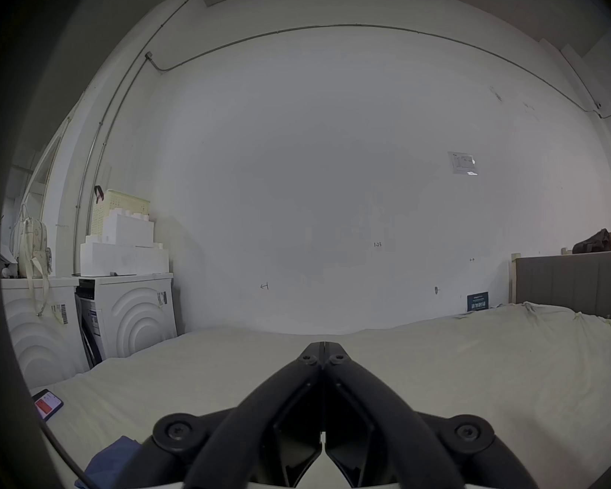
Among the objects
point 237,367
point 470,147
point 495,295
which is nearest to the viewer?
point 237,367

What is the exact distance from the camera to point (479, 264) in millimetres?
1005

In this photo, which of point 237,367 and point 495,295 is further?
point 495,295

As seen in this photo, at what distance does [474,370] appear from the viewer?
16.16 inches

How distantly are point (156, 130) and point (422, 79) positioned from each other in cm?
230.8

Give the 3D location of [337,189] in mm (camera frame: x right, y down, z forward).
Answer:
(178, -315, 1171)

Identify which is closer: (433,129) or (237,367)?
(237,367)

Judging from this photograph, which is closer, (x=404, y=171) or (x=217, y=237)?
(x=404, y=171)

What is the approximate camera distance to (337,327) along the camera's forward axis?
3.592 feet

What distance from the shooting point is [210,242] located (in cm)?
125.8

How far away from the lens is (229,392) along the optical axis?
0.483 meters

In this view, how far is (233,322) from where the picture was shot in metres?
1.187

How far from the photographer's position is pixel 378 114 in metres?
1.180

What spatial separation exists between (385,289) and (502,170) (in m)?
1.273

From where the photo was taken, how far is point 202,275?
1.247 m

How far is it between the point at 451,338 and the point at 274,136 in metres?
1.483

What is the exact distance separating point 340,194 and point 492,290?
1.159 meters

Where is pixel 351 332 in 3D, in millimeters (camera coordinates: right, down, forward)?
(247, 488, 1083)

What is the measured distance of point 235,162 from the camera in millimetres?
1281

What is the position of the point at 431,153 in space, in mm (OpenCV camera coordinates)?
(795, -598, 1111)

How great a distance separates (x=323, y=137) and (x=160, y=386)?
4.737 ft

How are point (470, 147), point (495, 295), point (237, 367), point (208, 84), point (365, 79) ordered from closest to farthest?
point (237, 367) → point (495, 295) → point (470, 147) → point (365, 79) → point (208, 84)

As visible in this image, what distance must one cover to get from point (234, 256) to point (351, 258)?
0.682 meters
